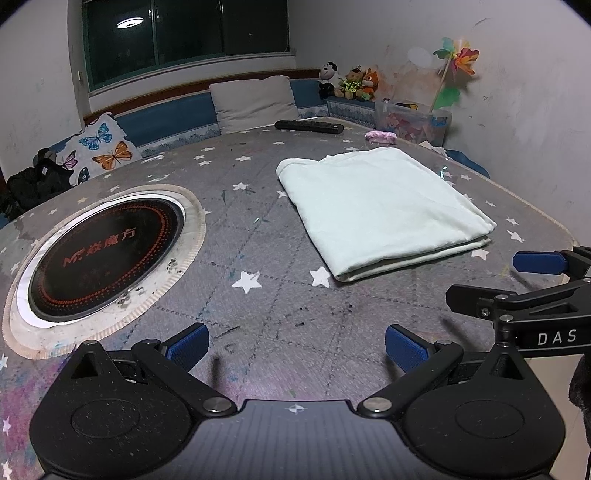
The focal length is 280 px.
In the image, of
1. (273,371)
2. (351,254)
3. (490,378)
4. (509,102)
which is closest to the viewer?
(490,378)

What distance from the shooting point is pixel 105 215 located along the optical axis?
1.105 ft

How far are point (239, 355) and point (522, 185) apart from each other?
5.241 feet

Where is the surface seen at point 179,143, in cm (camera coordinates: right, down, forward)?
(-80.6, -79.1, 162.6)

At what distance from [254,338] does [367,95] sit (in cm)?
205.6

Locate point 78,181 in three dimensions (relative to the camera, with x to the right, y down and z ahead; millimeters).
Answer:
(-1213, -432, 1106)

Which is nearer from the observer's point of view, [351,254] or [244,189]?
[351,254]

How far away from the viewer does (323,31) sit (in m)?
1.813

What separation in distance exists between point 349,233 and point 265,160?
261mm

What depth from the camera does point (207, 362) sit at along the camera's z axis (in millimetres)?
163

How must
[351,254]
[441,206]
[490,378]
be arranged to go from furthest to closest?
[441,206] > [351,254] > [490,378]

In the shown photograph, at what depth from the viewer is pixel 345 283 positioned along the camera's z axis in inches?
8.42

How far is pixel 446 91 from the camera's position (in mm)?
1129

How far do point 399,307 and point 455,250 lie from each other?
0.093 metres

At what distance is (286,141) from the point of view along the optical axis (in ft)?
1.698

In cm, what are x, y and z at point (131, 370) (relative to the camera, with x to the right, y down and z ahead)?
(-6.2, 4.1, 8.2)

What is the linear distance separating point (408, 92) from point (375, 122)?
333mm

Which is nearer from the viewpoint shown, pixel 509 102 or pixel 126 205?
pixel 126 205

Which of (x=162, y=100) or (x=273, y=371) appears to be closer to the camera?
(x=273, y=371)

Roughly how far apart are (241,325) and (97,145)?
5.492ft

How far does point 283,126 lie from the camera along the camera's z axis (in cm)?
60.2

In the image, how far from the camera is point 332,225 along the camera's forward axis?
253 millimetres

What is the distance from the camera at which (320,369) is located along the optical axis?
159 mm
